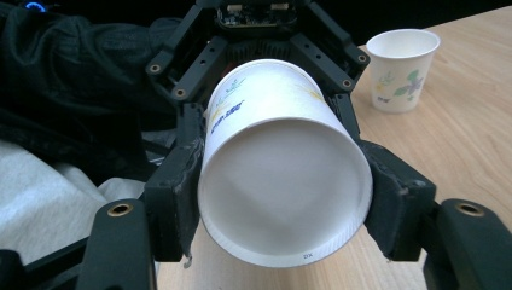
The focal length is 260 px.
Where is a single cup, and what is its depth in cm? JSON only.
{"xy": [403, 68], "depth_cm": 27.8}
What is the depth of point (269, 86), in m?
0.088
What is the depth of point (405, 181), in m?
0.069
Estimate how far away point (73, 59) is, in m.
0.267
